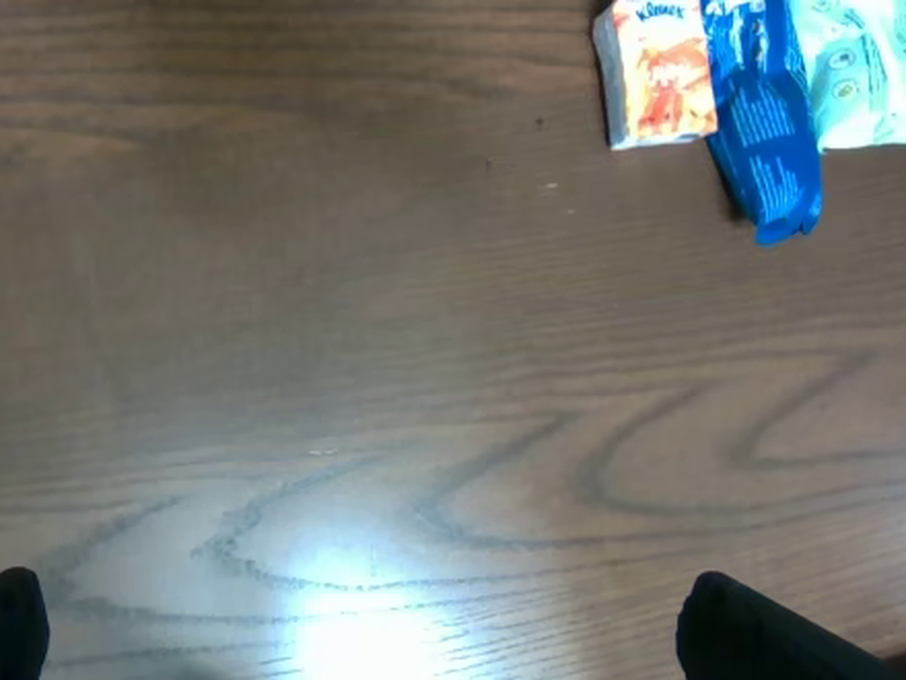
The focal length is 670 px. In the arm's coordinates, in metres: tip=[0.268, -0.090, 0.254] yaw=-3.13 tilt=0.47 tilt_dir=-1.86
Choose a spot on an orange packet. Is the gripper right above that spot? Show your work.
Orange packet: pixel (649, 38)
Going straight down, the gripper lands at: (281, 428)
Offset right in the image ~ 0.191 m
Offset up in the image ~ 0.210 m
Image right, in the arm's axes = (cos(yaw), sin(yaw)) = (cos(-3.13), sin(-3.13)) = (-1.000, -0.012)
Image up, in the arm's axes = (-sin(yaw), cos(yaw)) = (0.012, -1.000)
Move = offset right * image right + offset up * image up = 0.191 * (-1.000, -0.012) + 0.210 * (0.012, -1.000) = (-0.188, -0.212) m
New position = tip + move = (0.268, -0.090) + (-0.188, -0.212) = (0.080, -0.302) m
Length of the move = sqrt((-0.188)**2 + (-0.212)**2) = 0.283 m
Lined up (within 0.02 m)? 0.283 >= 0.02, so no
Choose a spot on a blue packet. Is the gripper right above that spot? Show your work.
Blue packet: pixel (762, 143)
Going straight down, the gripper lands at: (281, 428)
Offset right in the image ~ 0.263 m
Offset up in the image ~ 0.160 m
Image right, in the arm's axes = (cos(yaw), sin(yaw)) = (cos(-3.13), sin(-3.13)) = (-1.000, -0.012)
Image up, in the arm's axes = (-sin(yaw), cos(yaw)) = (0.012, -1.000)
Move = offset right * image right + offset up * image up = 0.263 * (-1.000, -0.012) + 0.160 * (0.012, -1.000) = (-0.261, -0.163) m
New position = tip + move = (0.268, -0.090) + (-0.261, -0.163) = (0.007, -0.253) m
Length of the move = sqrt((-0.261)**2 + (-0.163)**2) = 0.308 m
Lined up (within 0.02 m)? 0.308 >= 0.02, so no
